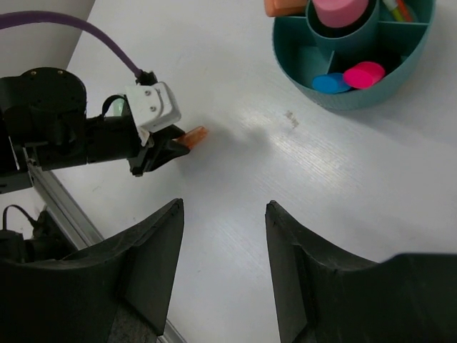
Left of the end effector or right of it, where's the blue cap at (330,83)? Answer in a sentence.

Pretty sure it's right.

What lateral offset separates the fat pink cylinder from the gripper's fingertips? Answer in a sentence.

That's 8.7 centimeters right.

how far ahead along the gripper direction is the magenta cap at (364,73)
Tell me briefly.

Looks like 13.8 centimeters.

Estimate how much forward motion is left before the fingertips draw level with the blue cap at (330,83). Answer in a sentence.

That'd be 13.7 centimeters.

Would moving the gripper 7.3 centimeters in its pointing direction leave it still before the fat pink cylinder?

yes

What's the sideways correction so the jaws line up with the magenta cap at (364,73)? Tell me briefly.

Something like 11.7 centimeters right.

